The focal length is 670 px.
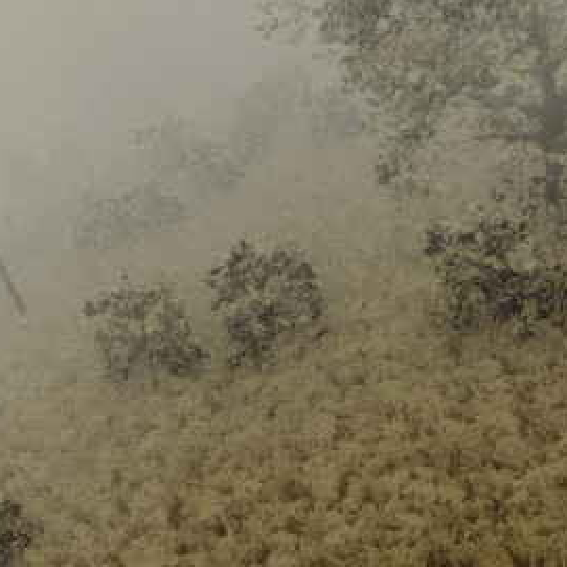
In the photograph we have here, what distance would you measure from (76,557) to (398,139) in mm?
10684

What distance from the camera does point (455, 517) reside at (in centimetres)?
1079

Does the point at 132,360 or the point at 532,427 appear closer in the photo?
the point at 532,427

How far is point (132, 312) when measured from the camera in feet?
54.9

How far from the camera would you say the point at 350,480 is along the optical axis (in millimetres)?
12104

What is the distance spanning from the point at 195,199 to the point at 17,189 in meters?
26.7

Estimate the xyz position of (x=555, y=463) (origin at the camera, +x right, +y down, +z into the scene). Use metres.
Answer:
(4.11, 2.80, 10.69)

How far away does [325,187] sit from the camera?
2826 cm

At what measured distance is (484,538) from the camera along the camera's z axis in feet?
32.2

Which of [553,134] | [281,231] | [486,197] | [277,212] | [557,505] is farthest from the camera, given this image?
[277,212]

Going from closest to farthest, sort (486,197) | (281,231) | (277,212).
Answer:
(486,197)
(281,231)
(277,212)

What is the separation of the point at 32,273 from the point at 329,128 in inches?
618

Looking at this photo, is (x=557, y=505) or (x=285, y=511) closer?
(x=557, y=505)

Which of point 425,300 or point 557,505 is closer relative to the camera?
point 557,505

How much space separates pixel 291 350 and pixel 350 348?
172cm

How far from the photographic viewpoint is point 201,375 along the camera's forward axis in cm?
1711

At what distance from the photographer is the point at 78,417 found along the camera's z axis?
1668 centimetres

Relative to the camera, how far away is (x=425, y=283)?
17.2 metres
